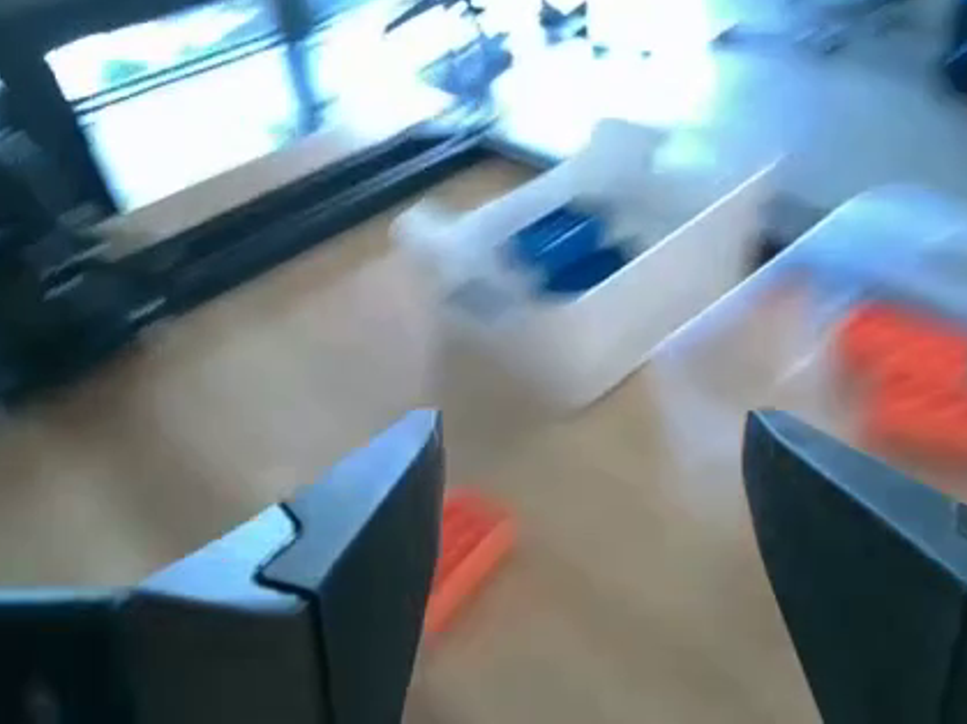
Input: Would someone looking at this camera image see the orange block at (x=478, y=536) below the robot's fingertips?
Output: Yes.
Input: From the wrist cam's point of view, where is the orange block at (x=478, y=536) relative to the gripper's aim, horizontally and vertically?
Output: 1.4 inches to the left and 6.1 inches down should do it.
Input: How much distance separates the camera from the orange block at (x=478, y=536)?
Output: Maybe 13.0 inches.
